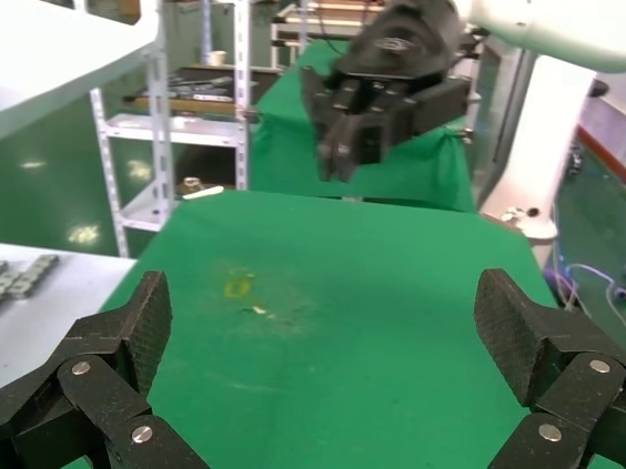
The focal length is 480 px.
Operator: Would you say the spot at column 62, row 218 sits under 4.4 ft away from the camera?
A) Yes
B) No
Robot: B)
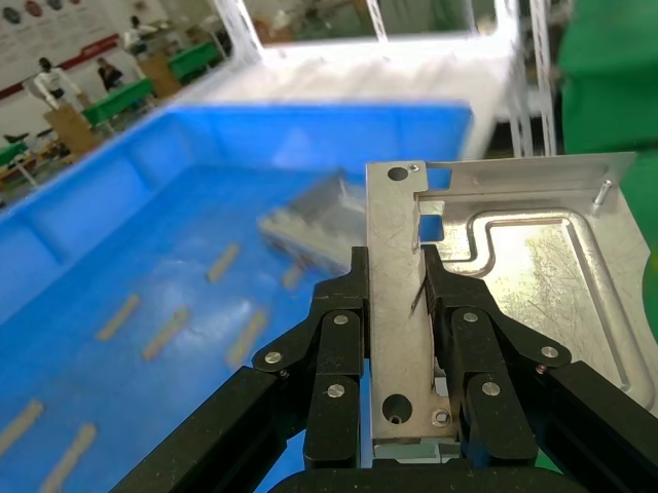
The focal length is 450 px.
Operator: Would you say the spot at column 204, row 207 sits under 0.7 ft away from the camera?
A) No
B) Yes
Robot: A)
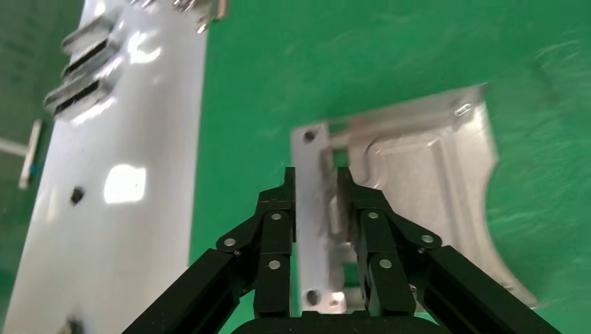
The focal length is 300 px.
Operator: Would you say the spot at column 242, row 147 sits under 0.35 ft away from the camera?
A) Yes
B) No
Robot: B)
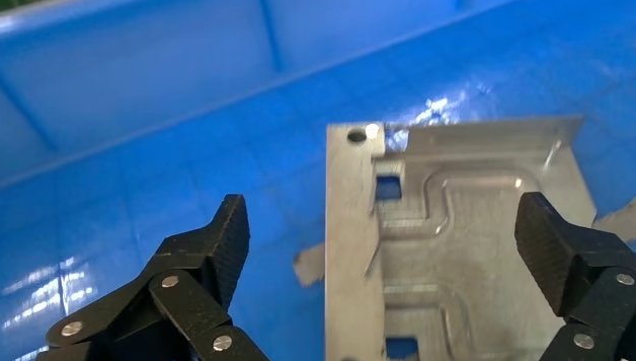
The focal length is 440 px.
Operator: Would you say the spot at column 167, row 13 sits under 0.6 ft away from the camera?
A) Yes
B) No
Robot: B)
